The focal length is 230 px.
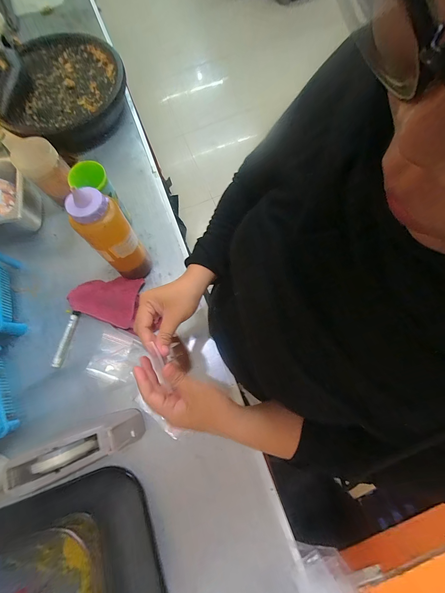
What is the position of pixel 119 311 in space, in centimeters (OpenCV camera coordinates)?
(-23.1, 3.4, 52.4)

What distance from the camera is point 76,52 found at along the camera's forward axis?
0.671 m

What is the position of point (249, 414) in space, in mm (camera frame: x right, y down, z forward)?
(36, 154, 303)

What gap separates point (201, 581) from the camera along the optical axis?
0.422 m

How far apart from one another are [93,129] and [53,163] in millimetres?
180

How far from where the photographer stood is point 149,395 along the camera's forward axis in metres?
0.292

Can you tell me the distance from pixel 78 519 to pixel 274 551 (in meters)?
0.363

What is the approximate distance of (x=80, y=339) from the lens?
0.538 metres

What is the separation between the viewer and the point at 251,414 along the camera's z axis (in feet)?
0.998

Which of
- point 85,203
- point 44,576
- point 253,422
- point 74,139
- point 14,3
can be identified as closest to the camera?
point 253,422

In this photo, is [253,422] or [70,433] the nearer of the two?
[253,422]

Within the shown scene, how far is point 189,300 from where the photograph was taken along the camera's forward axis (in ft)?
1.075

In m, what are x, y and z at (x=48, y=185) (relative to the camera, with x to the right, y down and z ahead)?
(-0.412, -0.264, 0.553)

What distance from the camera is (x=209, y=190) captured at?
1.544m

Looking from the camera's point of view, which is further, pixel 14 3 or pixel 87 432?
pixel 14 3

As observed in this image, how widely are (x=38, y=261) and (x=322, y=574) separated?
906 millimetres

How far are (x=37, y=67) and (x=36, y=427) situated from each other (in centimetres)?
95.8

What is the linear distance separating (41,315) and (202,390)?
0.493 metres

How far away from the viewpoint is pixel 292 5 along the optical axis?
5.968ft

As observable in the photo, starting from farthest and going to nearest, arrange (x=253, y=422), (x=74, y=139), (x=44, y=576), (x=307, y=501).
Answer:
(x=74, y=139)
(x=307, y=501)
(x=44, y=576)
(x=253, y=422)

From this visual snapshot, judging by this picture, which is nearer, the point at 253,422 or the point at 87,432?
the point at 253,422

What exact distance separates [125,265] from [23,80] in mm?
629

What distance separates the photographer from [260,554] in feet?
1.411
